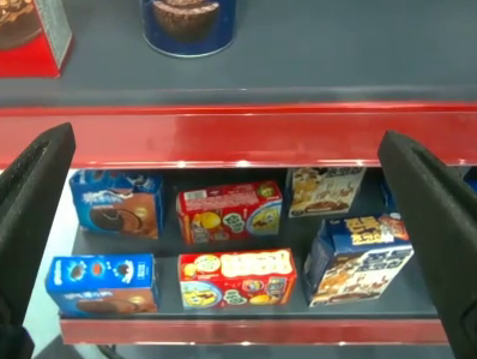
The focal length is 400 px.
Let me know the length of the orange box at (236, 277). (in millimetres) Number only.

155

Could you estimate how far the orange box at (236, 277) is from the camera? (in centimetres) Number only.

52.7

